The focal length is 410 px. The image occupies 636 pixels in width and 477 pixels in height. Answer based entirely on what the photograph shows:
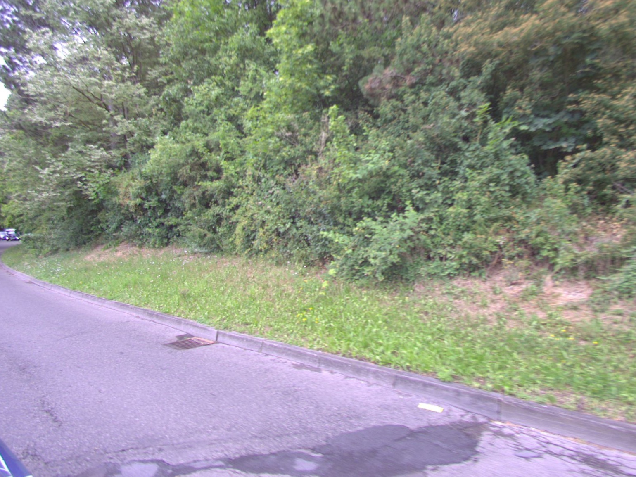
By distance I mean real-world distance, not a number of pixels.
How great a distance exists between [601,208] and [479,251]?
1885 mm

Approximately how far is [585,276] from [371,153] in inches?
133

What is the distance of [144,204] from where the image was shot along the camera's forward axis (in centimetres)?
1508

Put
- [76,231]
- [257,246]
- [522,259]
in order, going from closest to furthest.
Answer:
1. [522,259]
2. [257,246]
3. [76,231]

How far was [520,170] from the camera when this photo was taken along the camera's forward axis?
6136 mm

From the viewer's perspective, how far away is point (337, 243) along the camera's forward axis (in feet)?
24.6

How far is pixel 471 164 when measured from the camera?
664 centimetres

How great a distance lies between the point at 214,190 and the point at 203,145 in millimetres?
1412

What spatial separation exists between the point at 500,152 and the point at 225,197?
670 cm

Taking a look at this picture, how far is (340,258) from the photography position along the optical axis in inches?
286

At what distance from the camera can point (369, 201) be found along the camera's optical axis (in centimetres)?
703

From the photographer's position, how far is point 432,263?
6260mm

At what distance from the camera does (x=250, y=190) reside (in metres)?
9.45

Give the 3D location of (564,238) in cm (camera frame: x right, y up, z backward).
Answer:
(330, 0, -551)

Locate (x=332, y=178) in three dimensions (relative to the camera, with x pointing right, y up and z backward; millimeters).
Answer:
(281, 1137, -8026)

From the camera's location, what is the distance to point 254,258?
8845mm

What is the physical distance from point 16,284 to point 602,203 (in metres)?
13.9

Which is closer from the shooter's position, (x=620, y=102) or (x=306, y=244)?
(x=620, y=102)

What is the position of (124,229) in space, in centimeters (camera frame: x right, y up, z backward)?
(-744, 32, -1584)

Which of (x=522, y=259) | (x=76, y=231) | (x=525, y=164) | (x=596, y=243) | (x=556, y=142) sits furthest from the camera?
(x=76, y=231)

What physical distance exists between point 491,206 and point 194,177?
8045 mm

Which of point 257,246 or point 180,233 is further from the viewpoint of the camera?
point 180,233

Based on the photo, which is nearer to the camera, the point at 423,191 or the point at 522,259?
the point at 522,259
